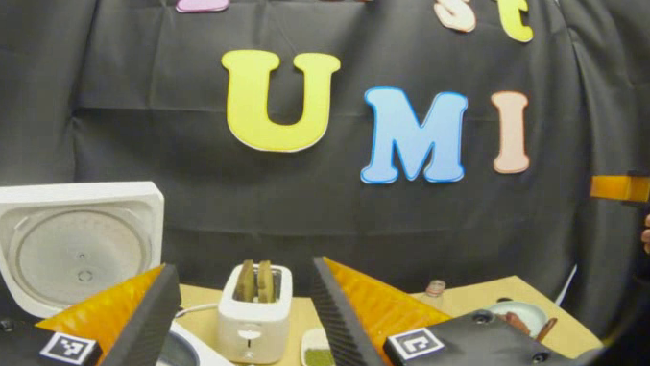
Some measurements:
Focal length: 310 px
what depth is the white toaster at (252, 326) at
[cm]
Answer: approximately 50 centimetres
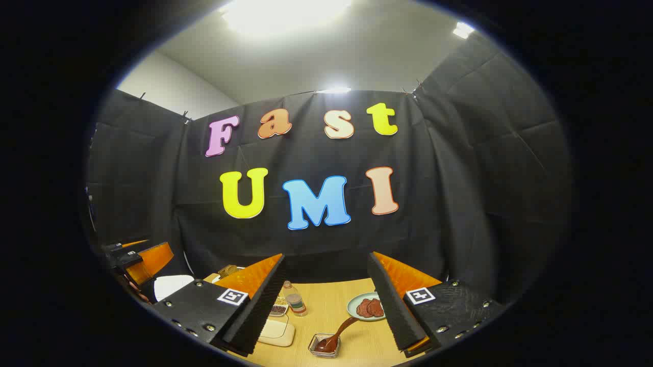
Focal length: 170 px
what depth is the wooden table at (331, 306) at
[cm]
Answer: approximately 51 centimetres
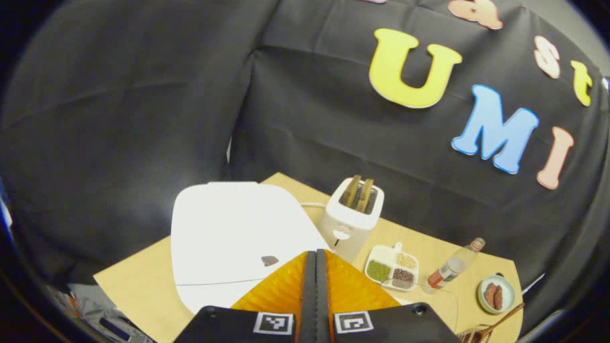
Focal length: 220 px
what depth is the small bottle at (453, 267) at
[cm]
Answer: approximately 40 centimetres
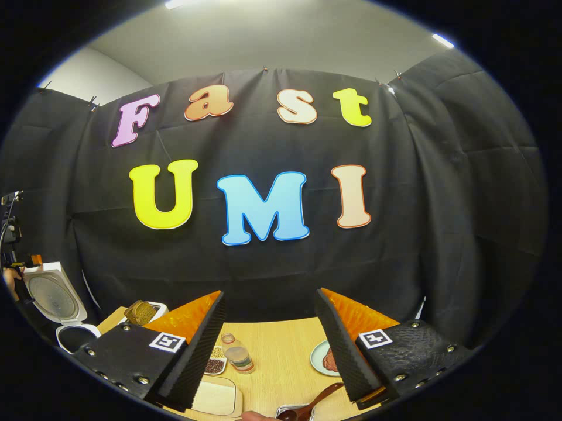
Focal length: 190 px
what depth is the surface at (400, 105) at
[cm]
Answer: approximately 72 centimetres
